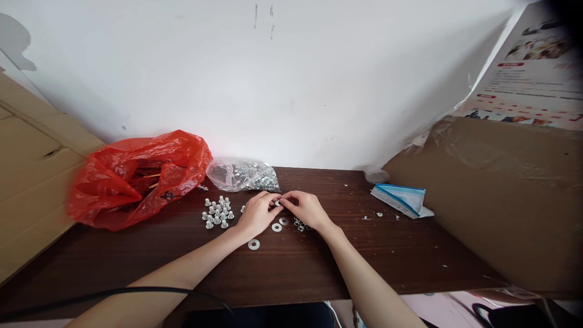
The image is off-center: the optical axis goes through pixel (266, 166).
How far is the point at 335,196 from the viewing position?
41.9cm

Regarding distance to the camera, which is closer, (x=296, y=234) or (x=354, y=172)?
(x=296, y=234)

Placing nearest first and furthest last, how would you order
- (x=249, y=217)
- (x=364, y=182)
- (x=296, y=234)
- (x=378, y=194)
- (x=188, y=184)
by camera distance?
(x=249, y=217) → (x=296, y=234) → (x=188, y=184) → (x=378, y=194) → (x=364, y=182)

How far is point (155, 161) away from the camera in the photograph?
445 millimetres

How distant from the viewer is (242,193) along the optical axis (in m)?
0.388

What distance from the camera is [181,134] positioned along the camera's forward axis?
324mm

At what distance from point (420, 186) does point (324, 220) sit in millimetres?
415

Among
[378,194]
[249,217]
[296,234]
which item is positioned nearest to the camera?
[249,217]

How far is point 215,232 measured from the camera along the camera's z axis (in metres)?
0.300

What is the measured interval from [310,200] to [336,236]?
0.084 m

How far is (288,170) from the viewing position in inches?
19.74

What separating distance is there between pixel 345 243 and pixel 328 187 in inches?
9.03

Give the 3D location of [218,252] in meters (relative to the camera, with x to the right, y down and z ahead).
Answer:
(-0.071, 0.170, 0.218)

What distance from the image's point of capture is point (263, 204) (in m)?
0.284

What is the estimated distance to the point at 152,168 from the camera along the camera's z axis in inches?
16.56

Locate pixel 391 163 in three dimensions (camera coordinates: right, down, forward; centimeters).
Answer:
(44.4, -1.2, 52.0)

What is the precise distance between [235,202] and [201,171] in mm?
128

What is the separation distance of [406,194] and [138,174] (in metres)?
0.718

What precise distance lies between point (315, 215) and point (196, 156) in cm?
29.3

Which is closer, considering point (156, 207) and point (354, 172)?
point (156, 207)

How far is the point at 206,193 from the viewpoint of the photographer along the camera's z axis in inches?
14.74

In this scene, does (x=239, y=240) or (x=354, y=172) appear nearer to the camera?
(x=239, y=240)

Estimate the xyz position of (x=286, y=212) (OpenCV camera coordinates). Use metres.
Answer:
(0.047, 0.143, 0.342)
